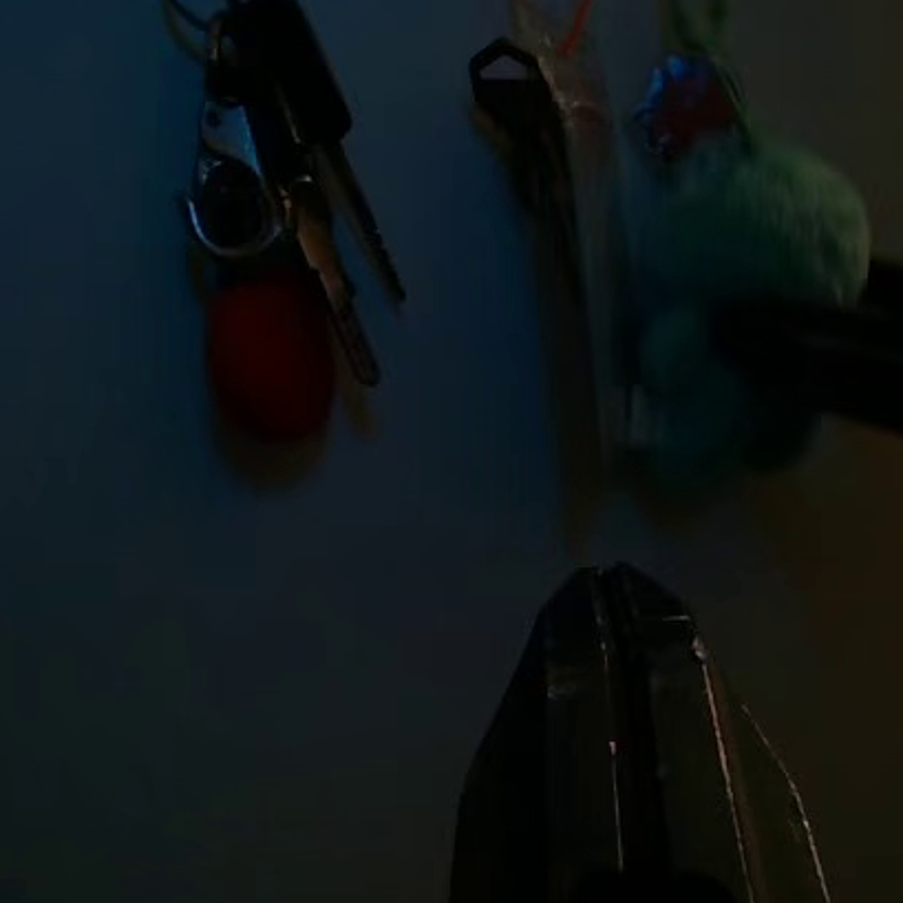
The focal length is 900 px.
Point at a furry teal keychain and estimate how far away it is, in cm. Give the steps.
Location: (756, 219)
Edge pixels: (651, 227), (869, 225)
Size in the image = √((869 - 651)² + (227 - 225)²) = 218 px
Actual size ≈ 5.6 cm
Depth = focal length × actual size / size in the image = 900 × 5.6 / 218 = 23.1 cm
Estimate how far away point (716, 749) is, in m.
0.076
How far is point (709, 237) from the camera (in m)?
0.228
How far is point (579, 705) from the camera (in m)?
0.080
